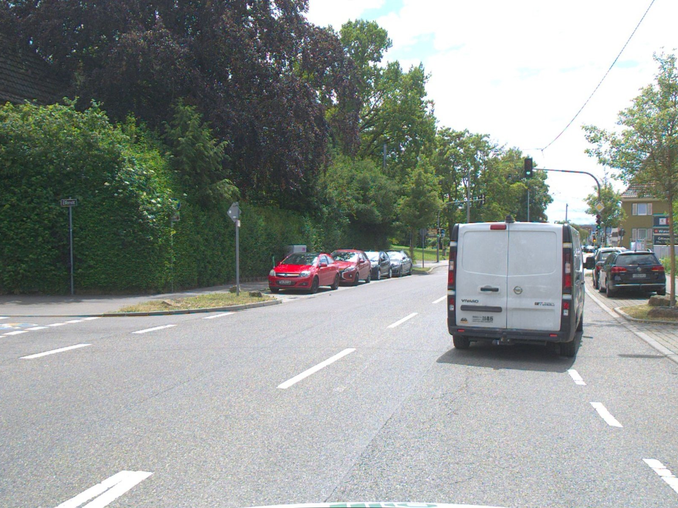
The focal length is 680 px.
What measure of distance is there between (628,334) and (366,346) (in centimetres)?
556

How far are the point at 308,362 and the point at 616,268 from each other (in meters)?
15.5

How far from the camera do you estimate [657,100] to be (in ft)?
55.3

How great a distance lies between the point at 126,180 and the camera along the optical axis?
71.8ft

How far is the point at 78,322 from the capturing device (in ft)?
50.4

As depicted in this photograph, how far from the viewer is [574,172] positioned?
38864 millimetres

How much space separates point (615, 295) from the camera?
73.8 ft

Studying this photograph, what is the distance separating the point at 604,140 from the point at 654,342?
20.7 ft

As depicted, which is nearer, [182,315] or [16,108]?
[182,315]

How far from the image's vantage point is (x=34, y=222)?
2049cm

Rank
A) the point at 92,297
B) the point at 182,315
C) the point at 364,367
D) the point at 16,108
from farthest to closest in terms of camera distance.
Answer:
the point at 16,108, the point at 92,297, the point at 182,315, the point at 364,367

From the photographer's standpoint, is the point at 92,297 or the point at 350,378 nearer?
the point at 350,378

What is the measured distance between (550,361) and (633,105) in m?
8.64

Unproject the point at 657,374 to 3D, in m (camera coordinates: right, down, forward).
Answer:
(4.15, 1.49, 8.87)

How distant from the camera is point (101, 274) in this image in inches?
843

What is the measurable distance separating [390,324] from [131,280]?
1109cm

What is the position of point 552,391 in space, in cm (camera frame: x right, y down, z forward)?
(237, 146, 755)

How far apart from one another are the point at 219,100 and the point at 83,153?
6992 millimetres

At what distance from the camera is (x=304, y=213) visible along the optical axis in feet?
125

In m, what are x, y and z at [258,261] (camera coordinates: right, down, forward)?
(-3.57, 0.34, 30.33)

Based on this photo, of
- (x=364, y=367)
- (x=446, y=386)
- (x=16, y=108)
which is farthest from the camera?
(x=16, y=108)

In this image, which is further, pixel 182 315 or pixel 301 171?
pixel 301 171

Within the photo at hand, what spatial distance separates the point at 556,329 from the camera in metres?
9.59
